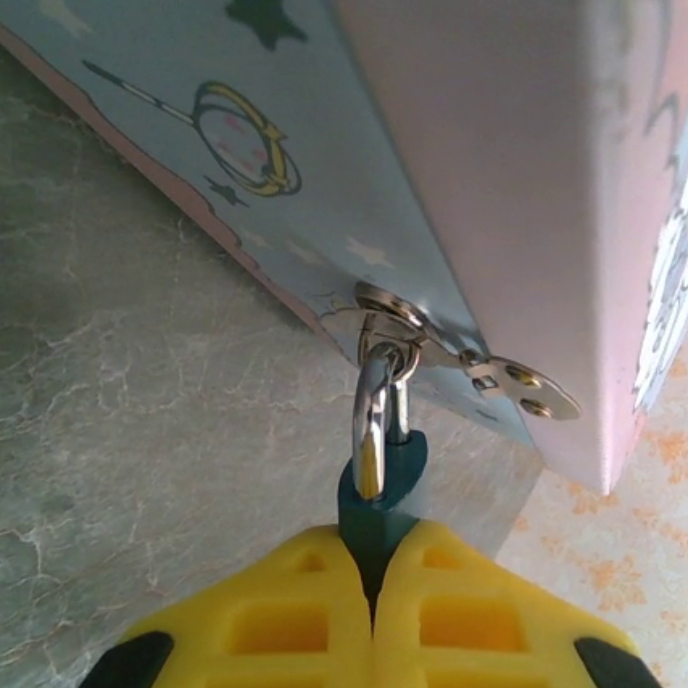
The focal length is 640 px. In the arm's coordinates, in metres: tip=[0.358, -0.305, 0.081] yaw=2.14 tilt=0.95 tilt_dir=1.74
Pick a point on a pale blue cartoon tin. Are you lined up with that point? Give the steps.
Pale blue cartoon tin: at (500, 136)
Where the gripper would land if it went straight down: (103, 369)
Offset right in the picture: about 0.011 m
Offset up in the picture: about 0.065 m
Picture right, in the arm's axes = (cos(yaw), sin(yaw)) = (cos(2.14), sin(2.14)) = (-0.539, 0.842)
Picture up, in the arm's axes = (-sin(yaw), cos(yaw)) = (-0.842, -0.539)
Move = offset right * picture right + offset up * picture up = 0.011 * (-0.539, 0.842) + 0.065 * (-0.842, -0.539) = (-0.061, -0.026) m
Target = tip + move = (0.358, -0.305) + (-0.061, -0.026) = (0.297, -0.331) m
Distance to move = sqrt((-0.061)^2 + (-0.026)^2) = 0.066 m
Lined up (within 0.02 m)? 0.066 >= 0.02, so no
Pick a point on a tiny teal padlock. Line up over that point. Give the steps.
Tiny teal padlock: at (382, 526)
Where the gripper would land if it went straight down: (103, 369)
Offset right in the picture: about 0.000 m
Offset up in the picture: about 0.014 m (as if seen from straight overhead; perspective puts the point's pixel below the landing spot)
Picture right, in the arm's axes = (cos(yaw), sin(yaw)) = (cos(2.14), sin(2.14)) = (-0.539, 0.842)
Picture up, in the arm's axes = (-sin(yaw), cos(yaw)) = (-0.842, -0.539)
Move = offset right * picture right + offset up * picture up = 0.000 * (-0.539, 0.842) + 0.014 * (-0.842, -0.539) = (-0.012, -0.008) m
Target = tip + move = (0.358, -0.305) + (-0.012, -0.008) = (0.346, -0.313) m
Distance to move = sqrt((-0.012)^2 + (-0.008)^2) = 0.014 m
Lined up already (within 0.02 m)? 0.014 < 0.02, so yes
